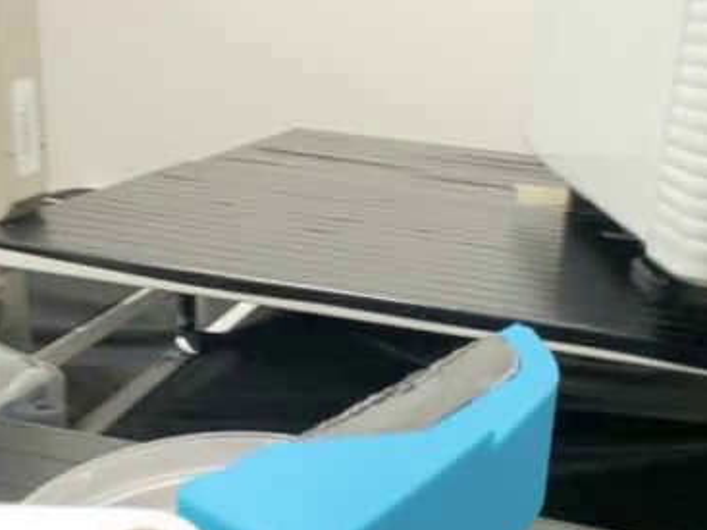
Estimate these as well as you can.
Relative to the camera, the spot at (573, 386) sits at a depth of 718 millimeters.
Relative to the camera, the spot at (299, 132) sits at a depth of 938 millimeters.
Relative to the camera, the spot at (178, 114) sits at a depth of 1263 millimeters.
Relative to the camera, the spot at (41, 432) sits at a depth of 258 millimeters.
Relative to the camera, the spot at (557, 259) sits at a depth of 484 millimeters.
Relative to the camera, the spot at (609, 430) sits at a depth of 648 millimeters.
